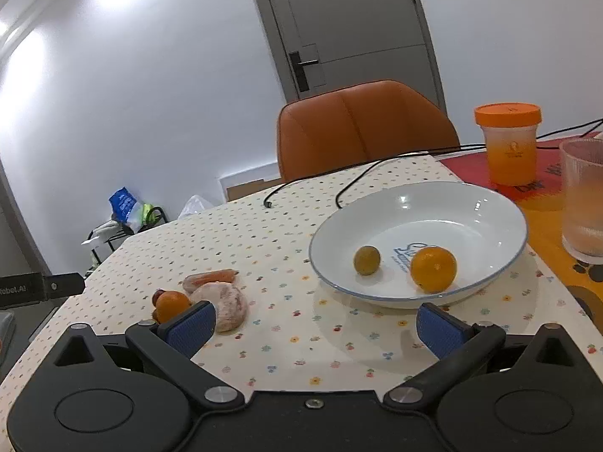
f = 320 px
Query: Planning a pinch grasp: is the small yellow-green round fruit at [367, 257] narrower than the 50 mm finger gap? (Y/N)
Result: Y
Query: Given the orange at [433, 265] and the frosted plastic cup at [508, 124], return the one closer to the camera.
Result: orange
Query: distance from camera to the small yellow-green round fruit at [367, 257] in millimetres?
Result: 291
